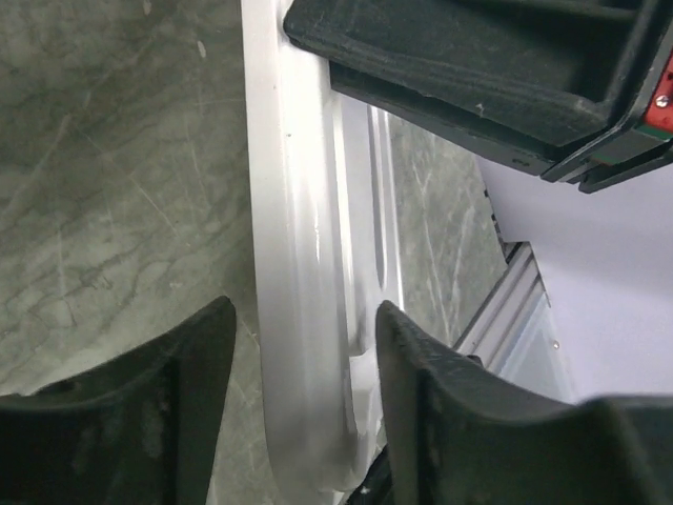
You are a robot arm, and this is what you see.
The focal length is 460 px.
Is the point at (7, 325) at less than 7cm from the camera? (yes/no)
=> no
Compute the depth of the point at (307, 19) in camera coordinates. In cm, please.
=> roughly 11.9cm
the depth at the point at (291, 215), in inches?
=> roughly 4.6in
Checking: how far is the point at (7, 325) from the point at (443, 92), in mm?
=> roughly 174mm
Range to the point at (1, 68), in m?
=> roughly 0.173m
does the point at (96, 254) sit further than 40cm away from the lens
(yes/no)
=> no
